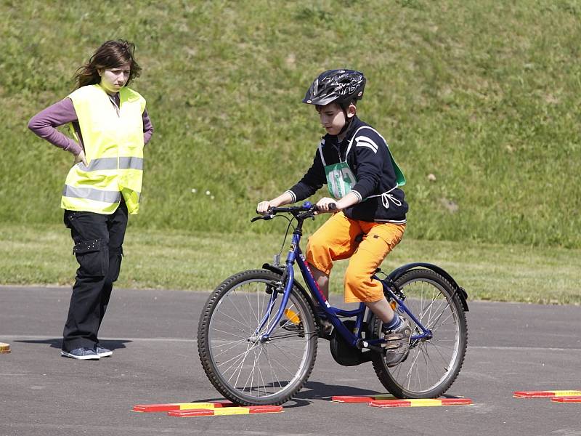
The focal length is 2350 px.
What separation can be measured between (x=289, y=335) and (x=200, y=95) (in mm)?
41182

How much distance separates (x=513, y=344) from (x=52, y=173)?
27312mm

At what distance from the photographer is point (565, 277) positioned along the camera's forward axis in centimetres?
3403

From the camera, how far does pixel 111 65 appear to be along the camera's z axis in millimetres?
17219

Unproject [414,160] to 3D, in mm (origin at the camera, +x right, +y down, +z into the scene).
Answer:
(2696, -1257, 51219)

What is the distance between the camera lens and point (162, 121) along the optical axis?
51875 millimetres

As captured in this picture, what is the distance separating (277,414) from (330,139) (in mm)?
1873

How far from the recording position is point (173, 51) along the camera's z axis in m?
58.1

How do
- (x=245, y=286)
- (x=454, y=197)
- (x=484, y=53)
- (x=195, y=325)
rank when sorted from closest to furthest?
(x=245, y=286)
(x=195, y=325)
(x=454, y=197)
(x=484, y=53)

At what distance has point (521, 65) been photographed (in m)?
60.0

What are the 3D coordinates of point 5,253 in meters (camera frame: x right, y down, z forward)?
(-4.09, 0.52, 33.78)

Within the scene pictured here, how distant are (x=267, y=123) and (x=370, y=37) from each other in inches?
342

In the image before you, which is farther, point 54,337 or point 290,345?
point 54,337

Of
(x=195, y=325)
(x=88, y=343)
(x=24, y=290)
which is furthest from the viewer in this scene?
(x=24, y=290)

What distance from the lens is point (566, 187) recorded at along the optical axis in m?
50.3

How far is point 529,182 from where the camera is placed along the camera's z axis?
50531mm

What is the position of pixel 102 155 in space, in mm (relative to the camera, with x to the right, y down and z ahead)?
(-1391, -458, 17359)

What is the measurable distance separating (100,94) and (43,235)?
2253 cm

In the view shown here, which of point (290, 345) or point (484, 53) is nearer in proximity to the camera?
point (290, 345)

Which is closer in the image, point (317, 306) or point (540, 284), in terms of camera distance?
point (317, 306)

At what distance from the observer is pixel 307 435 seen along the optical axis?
12.2 meters

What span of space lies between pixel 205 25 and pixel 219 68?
3622 millimetres

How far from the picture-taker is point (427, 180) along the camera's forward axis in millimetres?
49812
